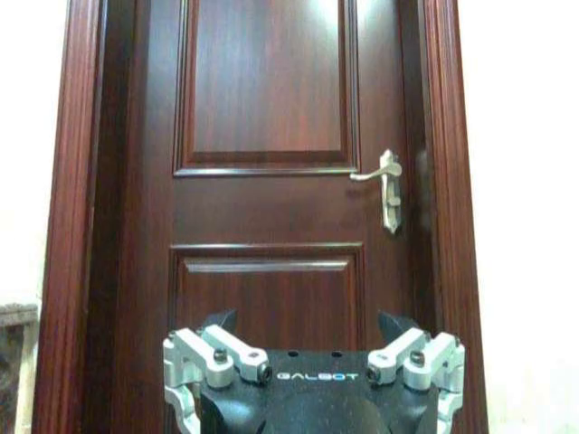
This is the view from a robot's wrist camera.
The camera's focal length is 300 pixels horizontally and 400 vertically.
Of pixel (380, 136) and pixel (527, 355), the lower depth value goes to pixel (527, 355).
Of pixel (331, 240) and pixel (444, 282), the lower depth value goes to pixel (444, 282).
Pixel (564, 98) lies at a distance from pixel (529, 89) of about 2.9 inches.
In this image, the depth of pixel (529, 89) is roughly 24.9 inches.
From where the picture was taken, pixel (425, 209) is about 24.8 inches away.
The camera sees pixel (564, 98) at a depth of 24.9 inches.
